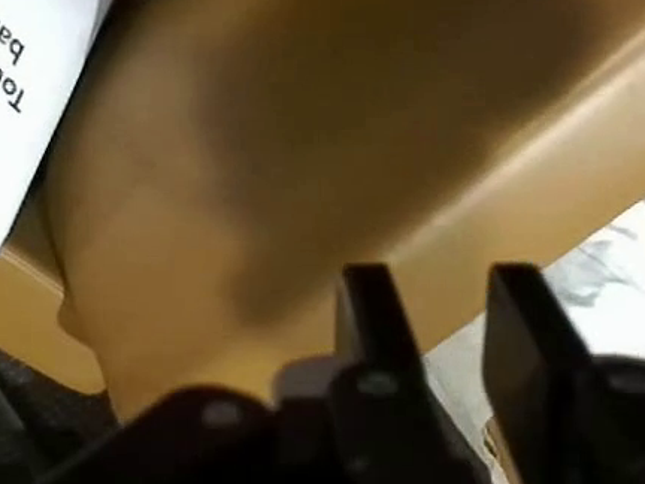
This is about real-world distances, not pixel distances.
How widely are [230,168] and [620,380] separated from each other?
80.3cm

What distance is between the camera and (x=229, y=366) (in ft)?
2.89

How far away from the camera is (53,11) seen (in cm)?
99.4

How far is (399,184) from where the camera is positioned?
832 mm

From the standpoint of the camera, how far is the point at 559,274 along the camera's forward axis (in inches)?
47.14

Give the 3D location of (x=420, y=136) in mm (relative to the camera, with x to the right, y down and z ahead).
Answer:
(73, -80, 833)

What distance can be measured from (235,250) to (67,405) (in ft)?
3.76

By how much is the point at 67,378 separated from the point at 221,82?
1.098 ft

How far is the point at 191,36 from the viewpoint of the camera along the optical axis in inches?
38.92

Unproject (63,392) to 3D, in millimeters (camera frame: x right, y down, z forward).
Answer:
(-461, 267, 1919)

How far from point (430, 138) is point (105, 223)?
0.33m

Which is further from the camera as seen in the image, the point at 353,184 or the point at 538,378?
the point at 353,184

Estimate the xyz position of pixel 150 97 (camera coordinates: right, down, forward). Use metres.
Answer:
(-0.159, -0.132, 0.996)

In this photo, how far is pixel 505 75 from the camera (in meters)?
0.81

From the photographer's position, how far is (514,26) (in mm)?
814

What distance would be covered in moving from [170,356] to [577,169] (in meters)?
0.36

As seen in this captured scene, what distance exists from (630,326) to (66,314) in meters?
0.60

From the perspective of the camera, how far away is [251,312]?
0.87 meters

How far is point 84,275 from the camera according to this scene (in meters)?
0.98
